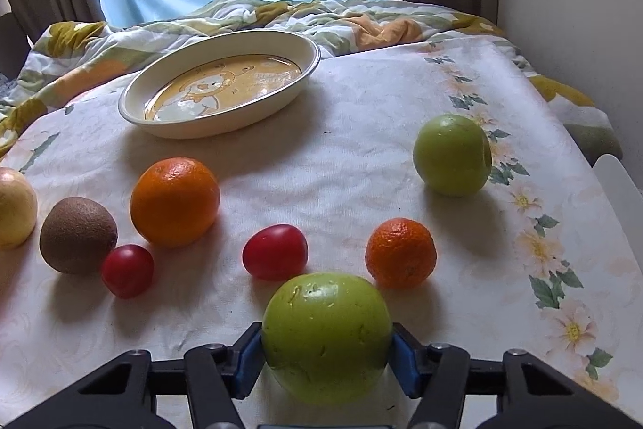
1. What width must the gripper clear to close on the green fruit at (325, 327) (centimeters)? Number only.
4.5
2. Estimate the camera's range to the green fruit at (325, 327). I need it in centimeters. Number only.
11.0
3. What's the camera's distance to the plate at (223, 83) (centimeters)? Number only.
31.5
